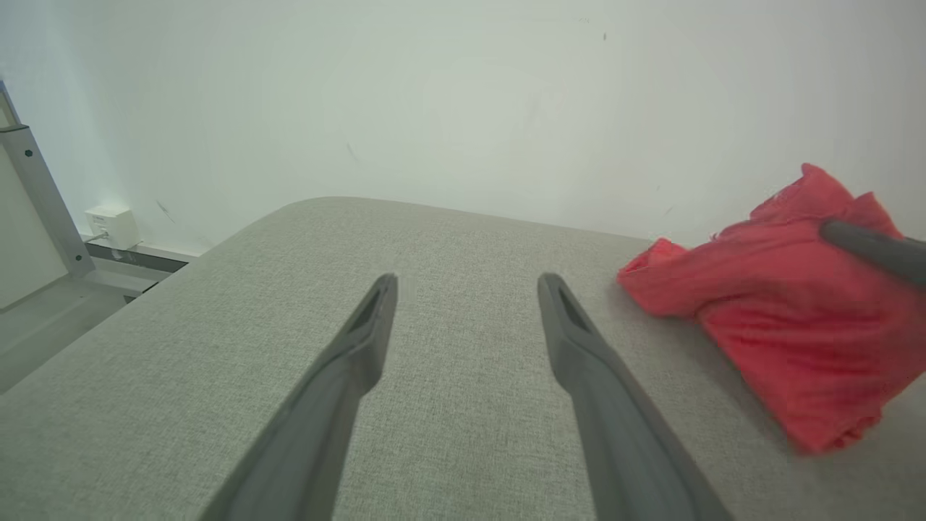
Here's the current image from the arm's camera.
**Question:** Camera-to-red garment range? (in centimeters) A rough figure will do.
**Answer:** 20 cm

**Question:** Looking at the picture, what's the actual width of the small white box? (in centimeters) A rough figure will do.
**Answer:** 9 cm

